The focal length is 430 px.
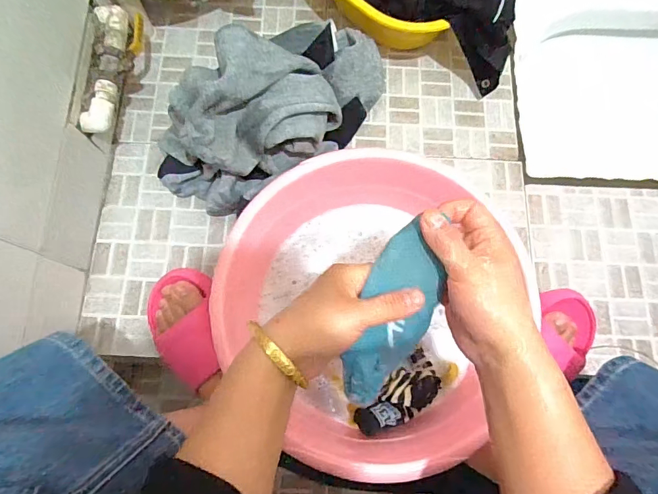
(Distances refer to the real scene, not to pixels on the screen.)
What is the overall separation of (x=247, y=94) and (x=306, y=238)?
0.194 metres

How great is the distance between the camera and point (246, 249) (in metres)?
0.472

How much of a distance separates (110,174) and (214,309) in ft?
0.953

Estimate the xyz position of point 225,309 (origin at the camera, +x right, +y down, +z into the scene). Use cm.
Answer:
(-10.8, 6.6, 44.4)

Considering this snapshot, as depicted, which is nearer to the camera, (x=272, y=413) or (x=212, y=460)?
(x=212, y=460)

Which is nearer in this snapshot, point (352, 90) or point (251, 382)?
point (251, 382)

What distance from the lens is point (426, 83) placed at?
0.643 metres

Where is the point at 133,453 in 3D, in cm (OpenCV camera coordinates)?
(-15.6, 16.5, 34.1)

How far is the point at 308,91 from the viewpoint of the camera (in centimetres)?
48.0

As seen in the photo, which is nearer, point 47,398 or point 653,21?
point 47,398

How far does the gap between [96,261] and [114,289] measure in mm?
45

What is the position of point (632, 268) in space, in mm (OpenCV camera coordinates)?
(418, 29, 586)

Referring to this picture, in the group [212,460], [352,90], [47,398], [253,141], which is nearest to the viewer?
[212,460]

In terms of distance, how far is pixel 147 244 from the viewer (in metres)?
0.575

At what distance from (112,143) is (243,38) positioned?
0.262 meters

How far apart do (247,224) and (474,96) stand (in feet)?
1.330

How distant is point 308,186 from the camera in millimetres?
550

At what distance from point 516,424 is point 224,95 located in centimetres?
39.4

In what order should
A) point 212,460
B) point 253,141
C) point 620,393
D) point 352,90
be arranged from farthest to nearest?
point 352,90
point 253,141
point 620,393
point 212,460

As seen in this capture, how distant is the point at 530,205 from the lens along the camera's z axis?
1.987ft

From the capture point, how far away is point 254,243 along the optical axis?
49.0 cm

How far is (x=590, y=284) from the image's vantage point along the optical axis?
584 millimetres

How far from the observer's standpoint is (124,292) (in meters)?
0.558
